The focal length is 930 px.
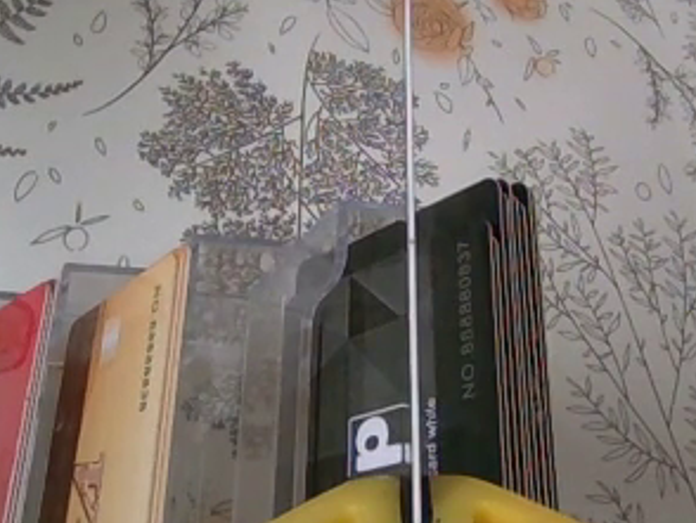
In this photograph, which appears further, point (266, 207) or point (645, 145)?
point (645, 145)

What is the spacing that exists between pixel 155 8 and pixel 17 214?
82 mm

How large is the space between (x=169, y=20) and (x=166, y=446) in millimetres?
166

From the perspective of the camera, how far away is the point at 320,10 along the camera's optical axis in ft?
1.01

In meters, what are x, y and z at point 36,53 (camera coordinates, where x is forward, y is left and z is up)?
(0.276, 0.093, 0.062)

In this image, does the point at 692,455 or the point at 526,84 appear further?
the point at 526,84

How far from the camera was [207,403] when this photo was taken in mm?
174

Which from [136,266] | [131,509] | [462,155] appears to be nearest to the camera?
[131,509]

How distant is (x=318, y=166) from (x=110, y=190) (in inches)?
2.43

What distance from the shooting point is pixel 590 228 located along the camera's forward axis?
29.9 cm

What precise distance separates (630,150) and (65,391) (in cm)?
20.3

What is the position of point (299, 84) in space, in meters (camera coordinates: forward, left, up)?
(0.293, 0.015, 0.057)

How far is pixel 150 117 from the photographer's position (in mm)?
277

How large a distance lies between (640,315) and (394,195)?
0.285 ft

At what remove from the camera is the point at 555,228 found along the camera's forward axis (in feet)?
0.97

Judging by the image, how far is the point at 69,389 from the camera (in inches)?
8.20

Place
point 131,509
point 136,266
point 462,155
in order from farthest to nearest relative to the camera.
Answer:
point 462,155 > point 136,266 > point 131,509

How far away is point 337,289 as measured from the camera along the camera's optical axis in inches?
6.85

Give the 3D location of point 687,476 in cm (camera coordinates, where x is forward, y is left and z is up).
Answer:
(27.2, -10.0, -6.3)

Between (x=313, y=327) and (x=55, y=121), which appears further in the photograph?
(x=55, y=121)

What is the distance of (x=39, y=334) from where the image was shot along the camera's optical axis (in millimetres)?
194

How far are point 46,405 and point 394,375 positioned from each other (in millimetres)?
78

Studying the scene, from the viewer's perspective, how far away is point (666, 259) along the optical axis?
0.30 m
